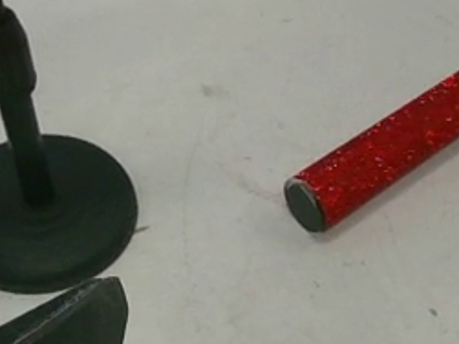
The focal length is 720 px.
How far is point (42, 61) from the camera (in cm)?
51.0
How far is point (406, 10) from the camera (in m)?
0.607
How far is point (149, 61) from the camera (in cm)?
52.5
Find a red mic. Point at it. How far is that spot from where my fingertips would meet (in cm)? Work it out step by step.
Where the fingertips would meet: at (301, 299), depth ≈ 14.9 cm
Red mic: at (410, 132), depth ≈ 47.3 cm
Forward = object depth - fingertip depth = 47.3 - 14.9 = 32.4 cm
Right of the fingertips ≈ 6.1 cm
Down from the fingertips ≈ -7.2 cm
Straight-line distance = √(forward² + right² + down²) = √(32.4² + 6.1² + (-7.2)²) = 33.7 cm
